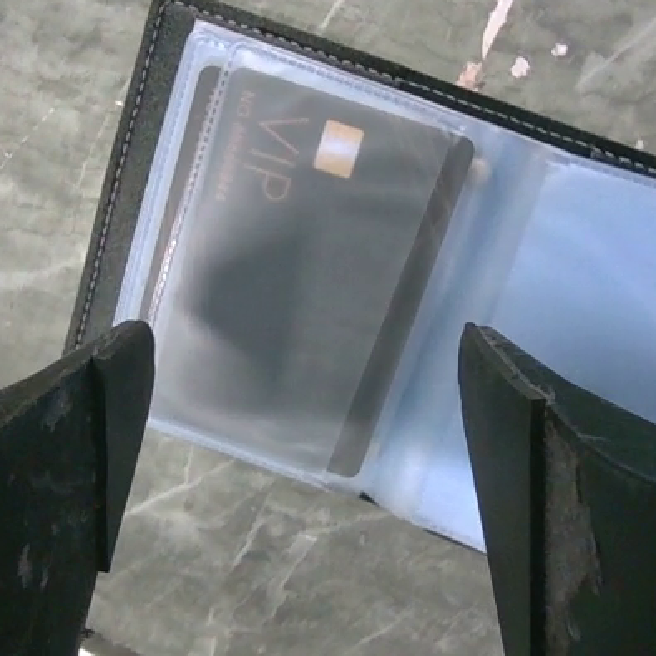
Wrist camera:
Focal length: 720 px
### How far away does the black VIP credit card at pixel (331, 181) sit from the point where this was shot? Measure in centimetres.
15.8 cm

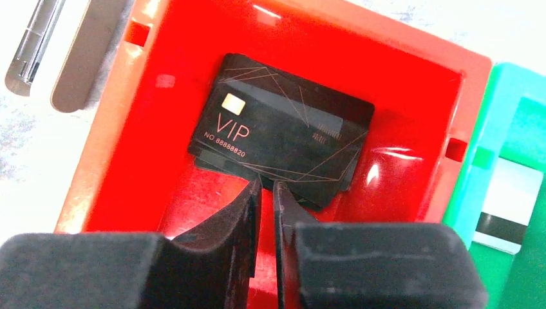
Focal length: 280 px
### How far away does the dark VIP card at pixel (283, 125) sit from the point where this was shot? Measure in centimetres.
16.0 cm

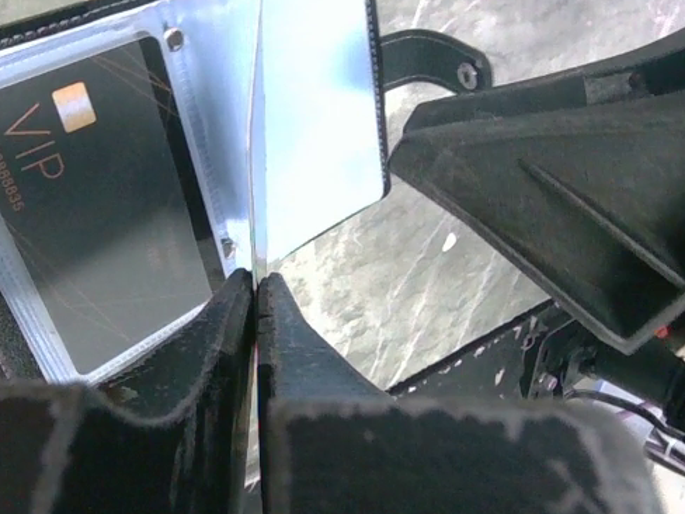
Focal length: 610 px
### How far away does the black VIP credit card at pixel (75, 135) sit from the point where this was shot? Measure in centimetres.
15.5 cm

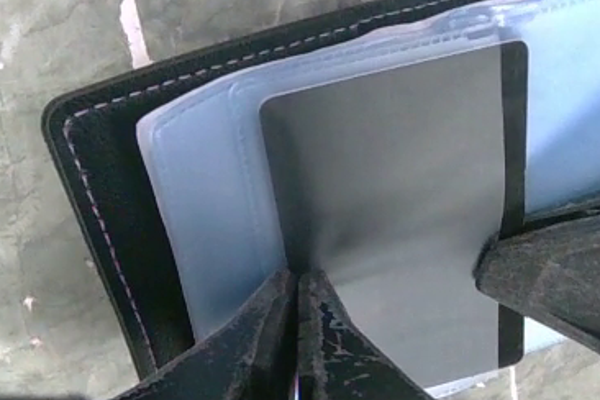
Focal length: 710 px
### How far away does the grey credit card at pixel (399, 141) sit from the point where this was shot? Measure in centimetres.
14.1 cm

